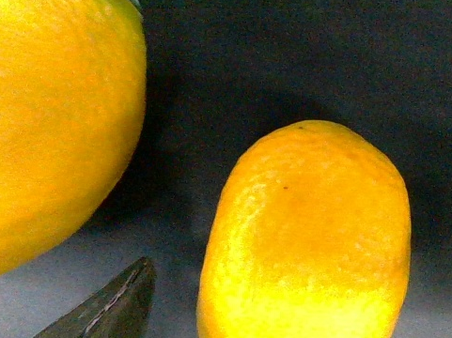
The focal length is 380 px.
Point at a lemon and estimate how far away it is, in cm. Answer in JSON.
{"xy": [305, 263], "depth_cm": 8.3}
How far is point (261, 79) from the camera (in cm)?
13.8
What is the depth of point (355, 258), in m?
0.08
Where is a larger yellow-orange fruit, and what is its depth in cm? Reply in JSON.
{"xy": [47, 118], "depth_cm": 7.9}
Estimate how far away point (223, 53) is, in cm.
13.7
